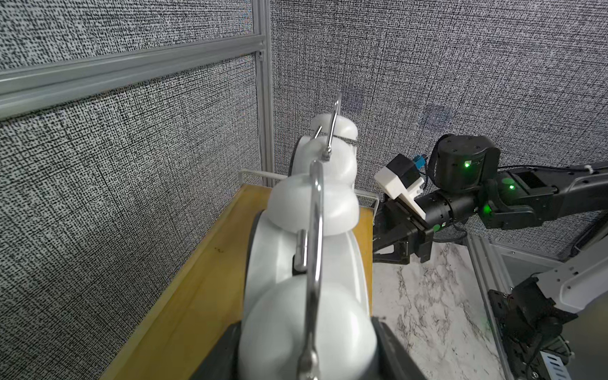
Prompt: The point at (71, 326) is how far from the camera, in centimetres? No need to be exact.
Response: The camera is 36 centimetres from the point at (71, 326).

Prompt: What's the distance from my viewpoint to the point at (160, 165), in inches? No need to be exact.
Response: 18 inches, roughly.

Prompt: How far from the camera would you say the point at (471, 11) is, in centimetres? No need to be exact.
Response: Somewhere near 53 centimetres.

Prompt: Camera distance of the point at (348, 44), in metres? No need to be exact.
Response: Roughly 0.62 metres from the viewpoint.

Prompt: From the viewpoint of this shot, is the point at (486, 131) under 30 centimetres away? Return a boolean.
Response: False

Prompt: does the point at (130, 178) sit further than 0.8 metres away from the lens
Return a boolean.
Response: False

